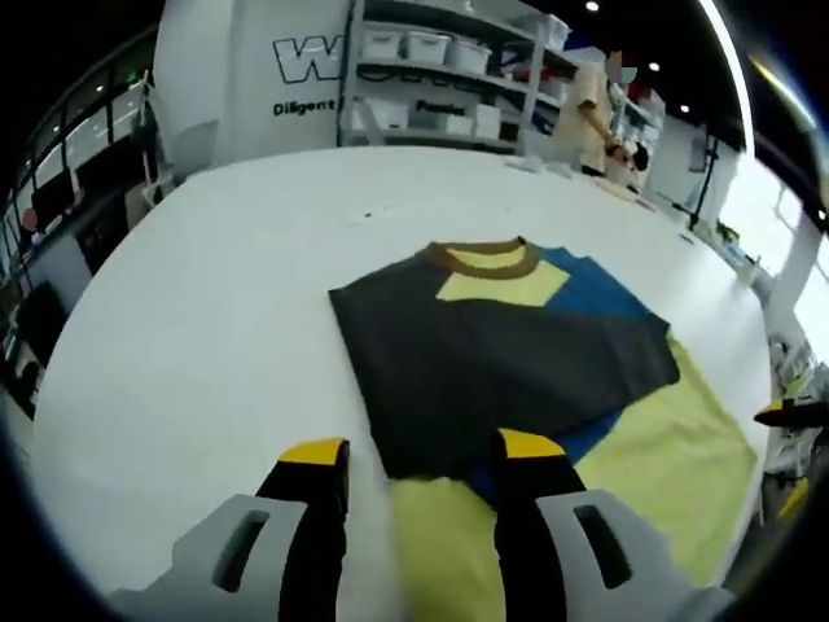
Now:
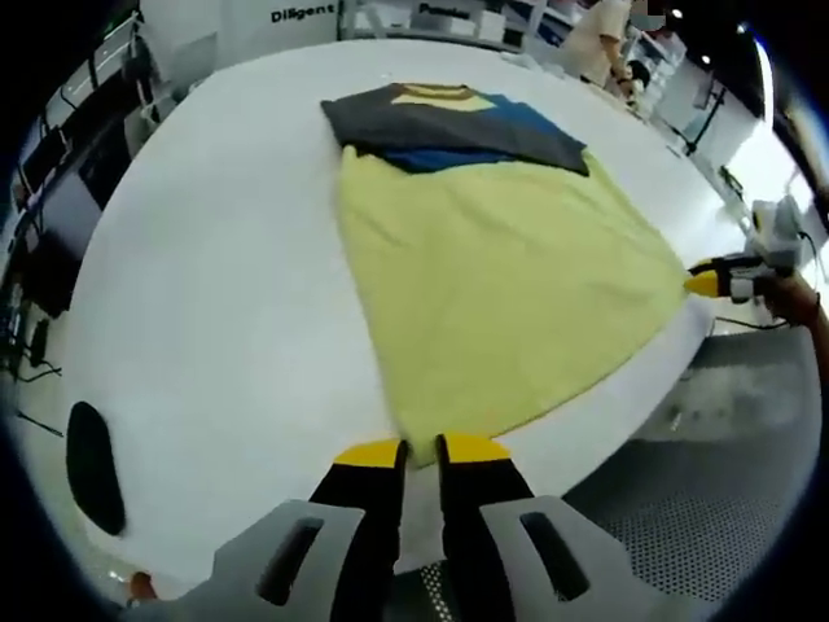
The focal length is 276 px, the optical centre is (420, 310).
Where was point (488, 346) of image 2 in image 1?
out of view
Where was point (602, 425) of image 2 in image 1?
out of view
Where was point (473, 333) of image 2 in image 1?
out of view
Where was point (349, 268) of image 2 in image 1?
out of view
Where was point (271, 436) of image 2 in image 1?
out of view
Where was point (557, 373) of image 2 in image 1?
out of view
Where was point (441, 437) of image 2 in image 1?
on the gripper
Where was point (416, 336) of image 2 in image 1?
out of view
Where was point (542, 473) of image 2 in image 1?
out of view
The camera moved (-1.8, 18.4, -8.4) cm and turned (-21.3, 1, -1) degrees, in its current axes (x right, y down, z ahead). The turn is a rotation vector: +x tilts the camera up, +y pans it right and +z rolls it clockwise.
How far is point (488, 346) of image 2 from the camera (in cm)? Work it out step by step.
In image 1: out of view, so can't triangulate
Depth ≈ 14.8 cm
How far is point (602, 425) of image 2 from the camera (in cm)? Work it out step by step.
In image 1: out of view, so can't triangulate
Depth ≈ 13.5 cm
